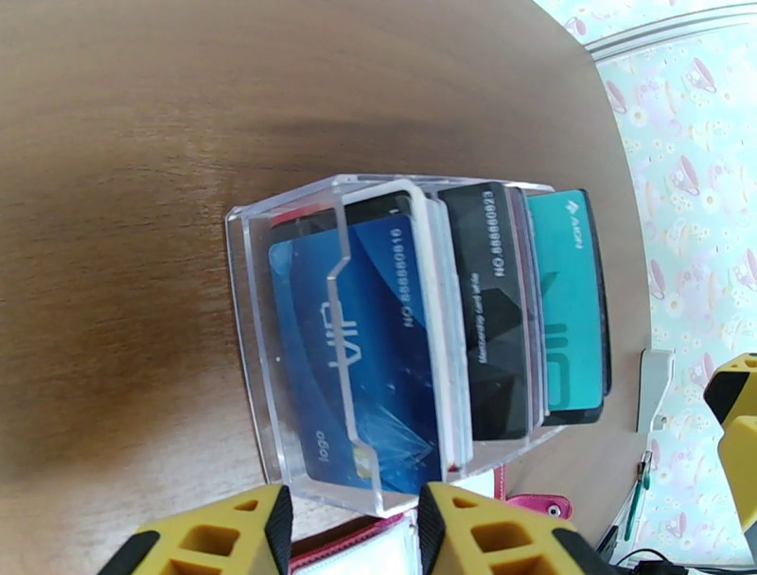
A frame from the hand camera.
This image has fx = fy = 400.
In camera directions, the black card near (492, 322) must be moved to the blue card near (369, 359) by 1.5 in left, 0.4 in down and 0.1 in back.
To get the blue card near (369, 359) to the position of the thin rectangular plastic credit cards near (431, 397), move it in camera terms 0.7 in right, 0.4 in down and 0.3 in back.
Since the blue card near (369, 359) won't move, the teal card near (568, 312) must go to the left in the image to meet it.
